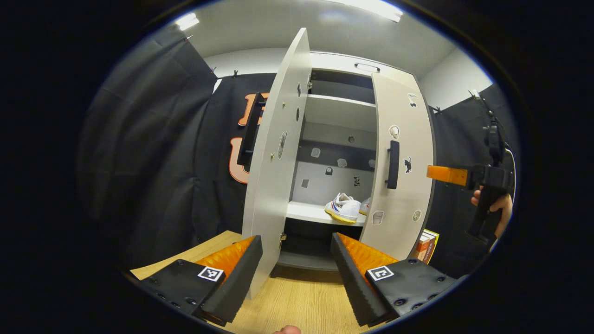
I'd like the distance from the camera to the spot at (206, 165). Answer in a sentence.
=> The spot at (206, 165) appears at a camera distance of 83.7 centimetres.
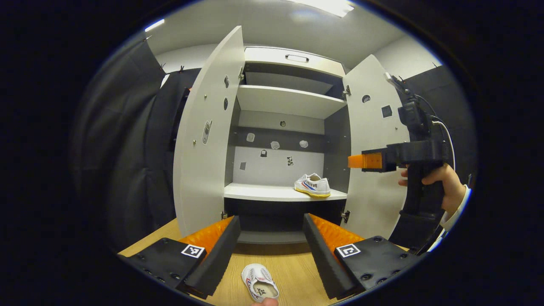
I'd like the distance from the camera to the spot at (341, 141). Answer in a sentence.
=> The spot at (341, 141) appears at a camera distance of 55.0 centimetres.
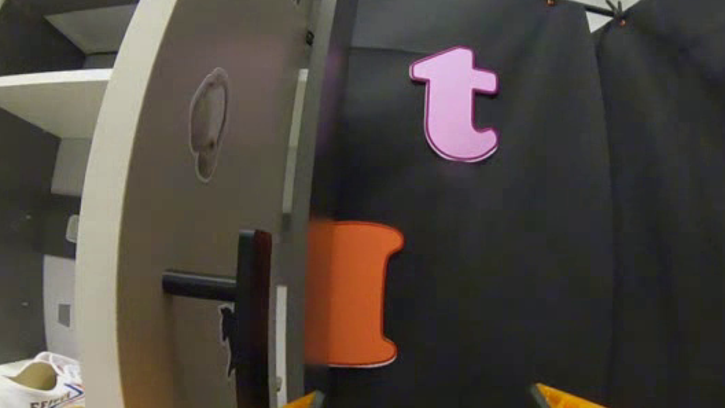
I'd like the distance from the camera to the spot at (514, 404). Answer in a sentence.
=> The spot at (514, 404) appears at a camera distance of 73.5 centimetres.
